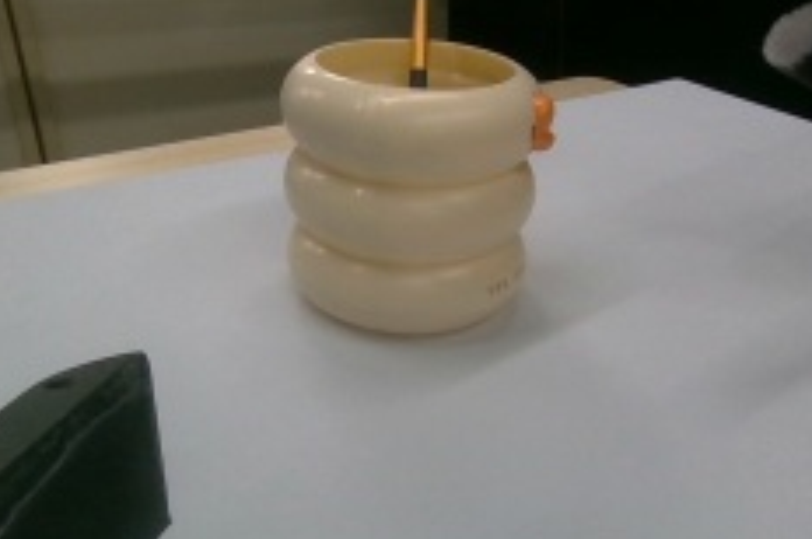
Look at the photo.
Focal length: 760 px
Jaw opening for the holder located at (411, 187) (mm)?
about 97 millimeters
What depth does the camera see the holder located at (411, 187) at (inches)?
about 10.7 inches
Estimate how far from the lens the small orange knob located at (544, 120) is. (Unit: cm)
about 28.3 centimeters
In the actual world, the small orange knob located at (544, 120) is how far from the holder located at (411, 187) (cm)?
about 5.7 centimeters
